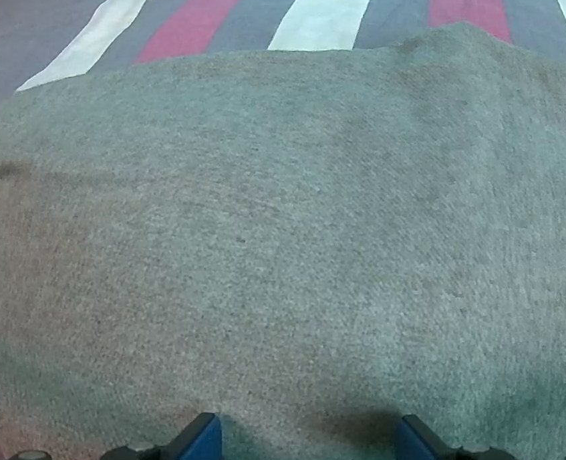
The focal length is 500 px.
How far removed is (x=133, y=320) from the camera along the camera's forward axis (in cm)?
15.8

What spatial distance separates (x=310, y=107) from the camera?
0.213 metres

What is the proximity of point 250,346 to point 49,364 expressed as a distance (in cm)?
7.3

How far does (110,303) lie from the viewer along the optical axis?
162mm

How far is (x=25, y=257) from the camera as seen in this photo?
0.179 m

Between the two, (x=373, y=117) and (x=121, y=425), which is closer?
(x=121, y=425)

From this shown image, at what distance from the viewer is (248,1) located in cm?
36.7

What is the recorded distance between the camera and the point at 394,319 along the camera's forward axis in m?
0.149

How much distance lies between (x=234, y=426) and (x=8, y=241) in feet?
0.408

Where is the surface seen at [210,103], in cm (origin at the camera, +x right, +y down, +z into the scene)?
(-3.2, -5.7, 21.7)

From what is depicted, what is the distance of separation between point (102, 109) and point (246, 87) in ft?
0.228

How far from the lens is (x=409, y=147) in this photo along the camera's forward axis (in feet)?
0.652

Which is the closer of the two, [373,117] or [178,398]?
[178,398]

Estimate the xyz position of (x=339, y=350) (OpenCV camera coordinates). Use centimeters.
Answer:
(1.7, 3.6, 14.4)

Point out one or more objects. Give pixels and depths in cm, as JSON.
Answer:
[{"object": "gray pants", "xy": [323, 257], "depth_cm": 16.4}]

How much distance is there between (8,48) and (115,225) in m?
0.360

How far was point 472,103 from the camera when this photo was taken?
8.59 inches

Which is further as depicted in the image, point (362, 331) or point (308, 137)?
point (308, 137)
